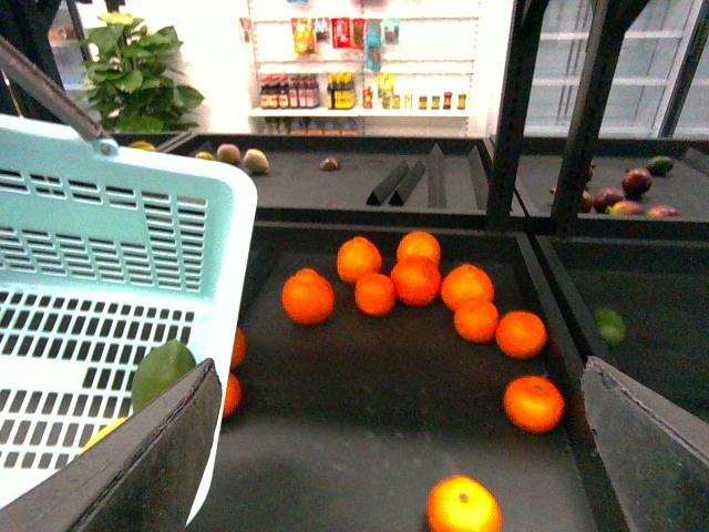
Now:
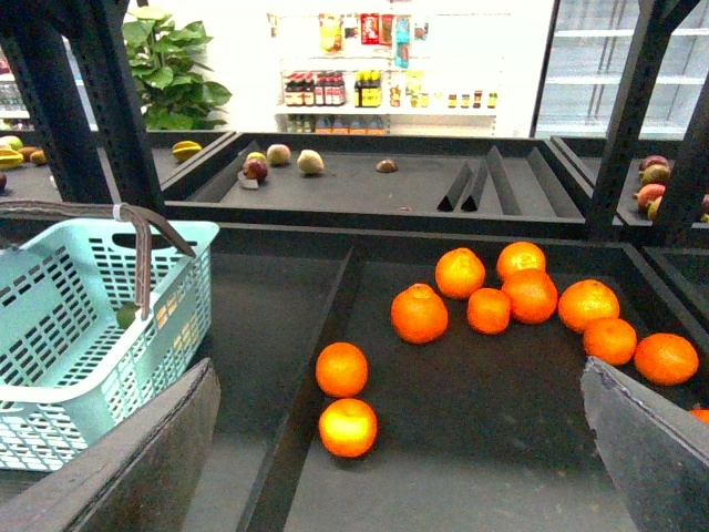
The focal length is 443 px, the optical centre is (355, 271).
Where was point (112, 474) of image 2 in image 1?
on the gripper
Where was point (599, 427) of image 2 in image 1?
on the gripper
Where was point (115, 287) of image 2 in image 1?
hidden
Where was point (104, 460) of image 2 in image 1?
on the gripper
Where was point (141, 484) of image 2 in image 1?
on the gripper
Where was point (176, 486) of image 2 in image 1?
on the gripper
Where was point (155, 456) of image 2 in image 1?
on the gripper
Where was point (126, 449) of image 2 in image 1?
on the gripper
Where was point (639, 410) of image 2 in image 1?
on the gripper
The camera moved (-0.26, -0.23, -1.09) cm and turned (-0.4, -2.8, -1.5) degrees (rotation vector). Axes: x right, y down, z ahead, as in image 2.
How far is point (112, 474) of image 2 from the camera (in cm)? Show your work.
Match in image 1: it moves with the camera, so can't triangulate
Estimated depth: about 6.6 cm
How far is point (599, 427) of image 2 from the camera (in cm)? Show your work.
Match in image 1: it moves with the camera, so can't triangulate
Estimated depth: about 9.3 cm
